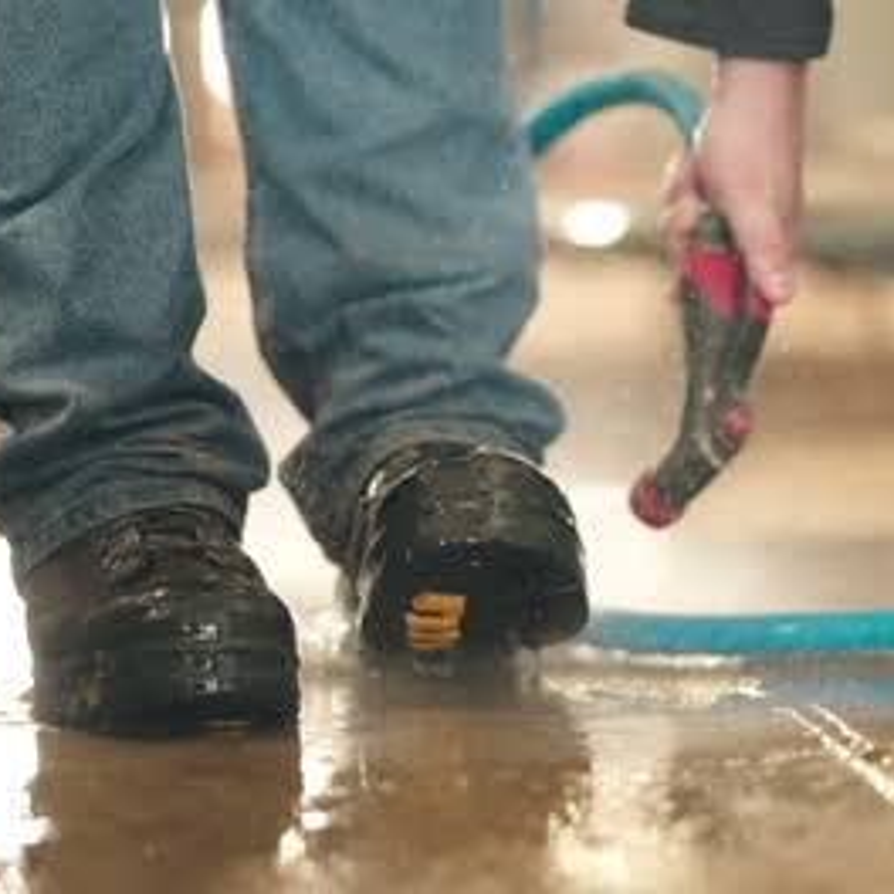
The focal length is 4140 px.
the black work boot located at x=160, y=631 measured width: 0.12 metres
